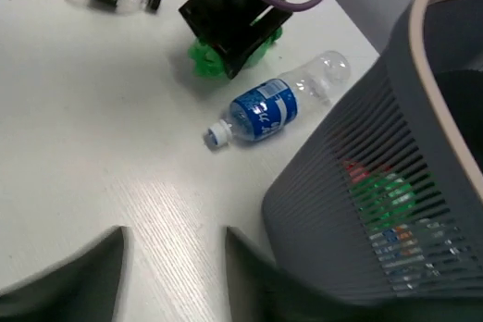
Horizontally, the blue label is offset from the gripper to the right.
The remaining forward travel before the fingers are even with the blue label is 29.5 centimetres.
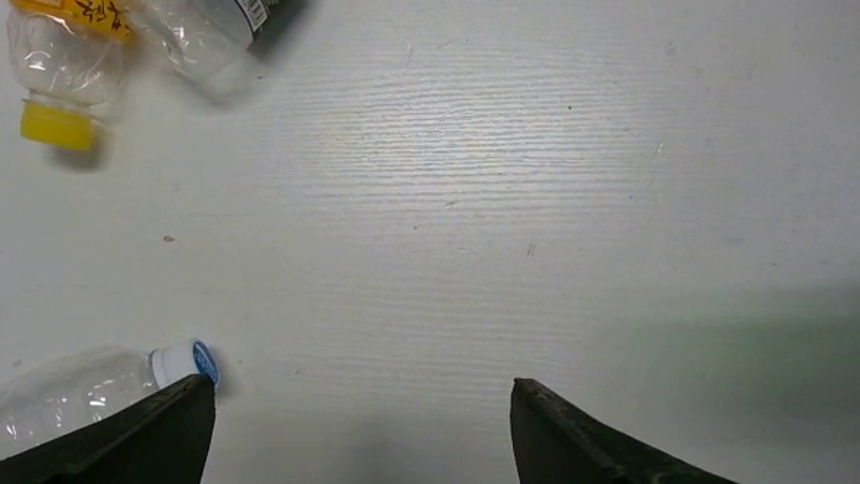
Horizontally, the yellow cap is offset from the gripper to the left.
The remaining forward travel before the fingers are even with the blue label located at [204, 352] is 9.5 centimetres.
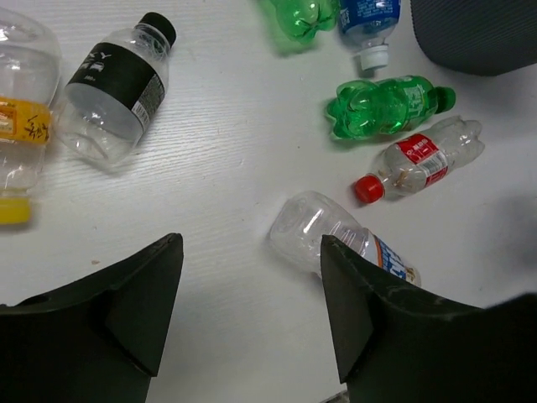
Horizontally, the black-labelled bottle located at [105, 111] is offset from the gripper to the left.
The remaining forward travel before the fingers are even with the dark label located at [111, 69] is 14.5 centimetres.
